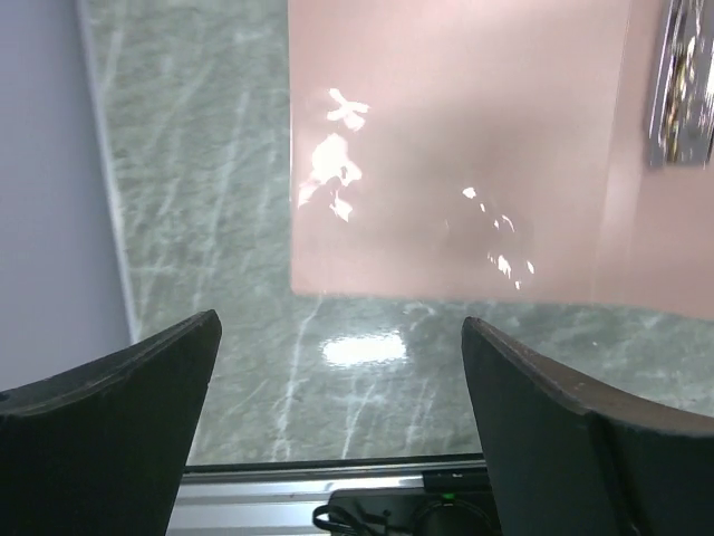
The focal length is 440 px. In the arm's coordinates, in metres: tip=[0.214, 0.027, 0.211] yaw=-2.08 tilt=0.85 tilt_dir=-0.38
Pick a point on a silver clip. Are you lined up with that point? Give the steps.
Silver clip: at (683, 106)
Where the gripper would land if lowered straight down: (385, 283)
Offset right in the image ~ 0.211 m
Offset up in the image ~ 0.131 m
Image right, in the arm's axes = (cos(yaw), sin(yaw)) = (cos(-2.08), sin(-2.08)) = (-0.487, -0.873)
Image up, in the arm's axes = (-sin(yaw), cos(yaw)) = (0.873, -0.487)
Move = offset right * image right + offset up * image up = 0.211 * (-0.487, -0.873) + 0.131 * (0.873, -0.487) = (0.012, -0.248) m
Goal = tip + move = (0.214, 0.027) + (0.012, -0.248) = (0.226, -0.221) m
Distance to move = sqrt(0.012**2 + (-0.248)**2) = 0.248 m
Lined up (within 0.02 m)? 0.248 >= 0.02, so no
